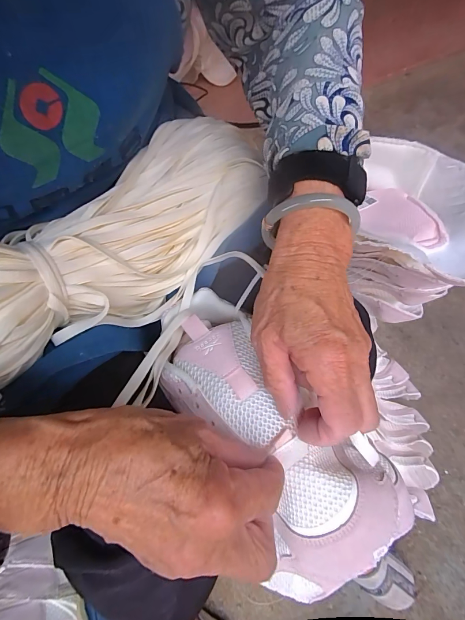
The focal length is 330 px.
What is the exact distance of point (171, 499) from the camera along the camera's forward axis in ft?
0.474

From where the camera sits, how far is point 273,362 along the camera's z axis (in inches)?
8.32

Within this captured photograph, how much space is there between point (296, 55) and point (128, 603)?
0.435 metres

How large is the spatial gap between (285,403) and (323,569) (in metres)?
0.100

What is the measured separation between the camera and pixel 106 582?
9.21 inches

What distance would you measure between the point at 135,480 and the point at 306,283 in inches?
5.48

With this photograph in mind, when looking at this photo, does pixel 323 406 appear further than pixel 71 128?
No

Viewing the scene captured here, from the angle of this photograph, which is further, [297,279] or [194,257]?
[194,257]

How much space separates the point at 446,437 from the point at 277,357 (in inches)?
23.77

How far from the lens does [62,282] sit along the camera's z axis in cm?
23.7

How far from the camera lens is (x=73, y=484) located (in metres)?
0.145

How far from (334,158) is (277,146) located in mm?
43

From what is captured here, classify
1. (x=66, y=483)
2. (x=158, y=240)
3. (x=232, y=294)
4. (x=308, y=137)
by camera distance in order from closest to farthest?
1. (x=66, y=483)
2. (x=308, y=137)
3. (x=158, y=240)
4. (x=232, y=294)

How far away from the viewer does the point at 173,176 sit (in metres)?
0.300

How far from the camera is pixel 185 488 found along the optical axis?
14.6 centimetres

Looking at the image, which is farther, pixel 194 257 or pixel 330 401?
pixel 194 257

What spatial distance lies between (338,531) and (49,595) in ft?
1.260

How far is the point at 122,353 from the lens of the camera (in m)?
0.277

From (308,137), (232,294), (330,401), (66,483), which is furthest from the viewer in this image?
(232,294)

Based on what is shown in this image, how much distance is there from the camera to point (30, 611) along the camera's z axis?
0.368m

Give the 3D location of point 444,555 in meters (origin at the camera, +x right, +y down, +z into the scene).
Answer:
(0.360, 0.417, 0.559)

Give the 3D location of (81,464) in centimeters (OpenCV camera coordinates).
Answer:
(-6.8, 6.9, 14.7)

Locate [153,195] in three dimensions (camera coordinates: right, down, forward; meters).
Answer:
(-0.069, -0.100, 0.290)
